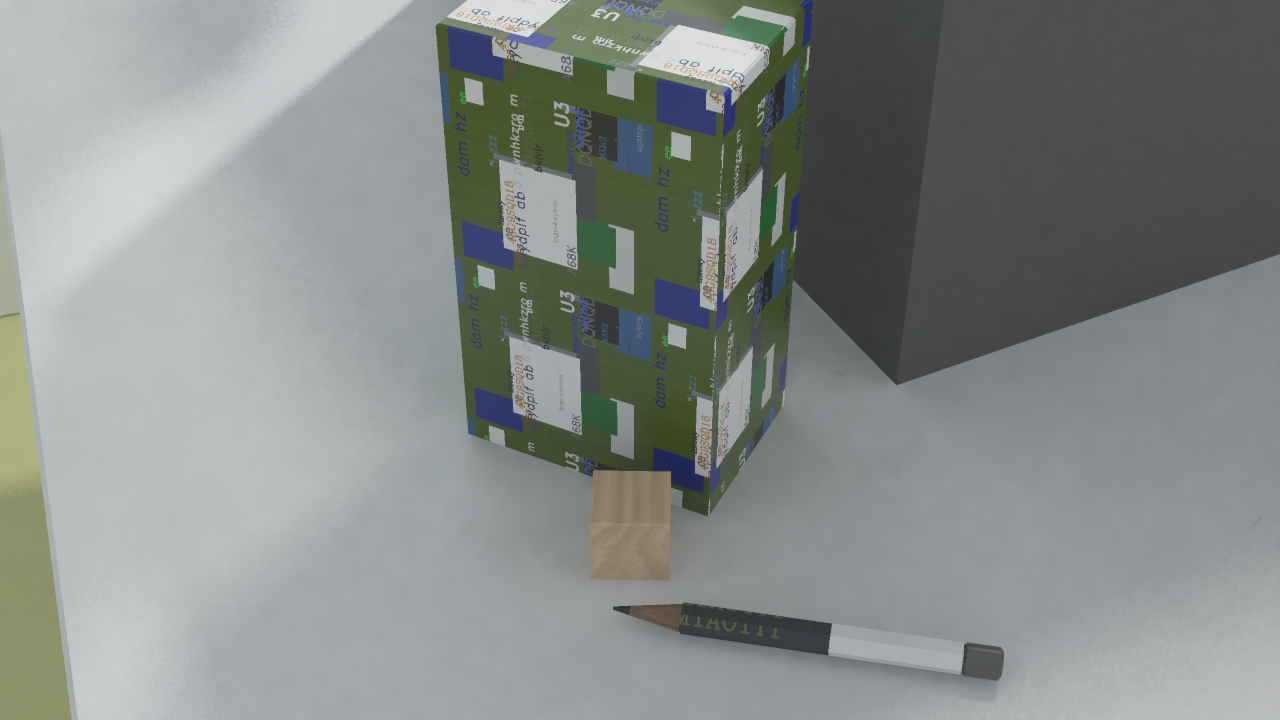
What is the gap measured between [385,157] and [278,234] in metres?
0.07

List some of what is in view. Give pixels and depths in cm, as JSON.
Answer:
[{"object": "cube", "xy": [630, 525], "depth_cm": 52.5}, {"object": "box", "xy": [626, 226], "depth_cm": 50.6}]

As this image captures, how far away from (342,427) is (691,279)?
0.16 meters

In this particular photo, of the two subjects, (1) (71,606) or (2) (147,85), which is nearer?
(1) (71,606)

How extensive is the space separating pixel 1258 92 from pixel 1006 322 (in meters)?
0.12

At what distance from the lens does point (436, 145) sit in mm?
744

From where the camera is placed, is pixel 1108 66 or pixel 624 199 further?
pixel 1108 66

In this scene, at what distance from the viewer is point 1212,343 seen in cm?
63.6

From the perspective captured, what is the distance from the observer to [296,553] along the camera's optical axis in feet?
1.80

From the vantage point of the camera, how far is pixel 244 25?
0.83 m

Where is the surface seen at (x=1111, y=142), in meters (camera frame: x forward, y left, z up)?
(0.595, -0.164, 0.076)

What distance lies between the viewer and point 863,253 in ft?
2.00

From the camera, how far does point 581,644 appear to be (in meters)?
0.52

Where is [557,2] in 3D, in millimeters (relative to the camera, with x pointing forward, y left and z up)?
(506, 24, 106)

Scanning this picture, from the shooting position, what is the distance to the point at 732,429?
21.99 inches

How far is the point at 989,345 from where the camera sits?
2.062 ft

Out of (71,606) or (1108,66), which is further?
(1108,66)

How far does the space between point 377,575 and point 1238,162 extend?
35.0 cm
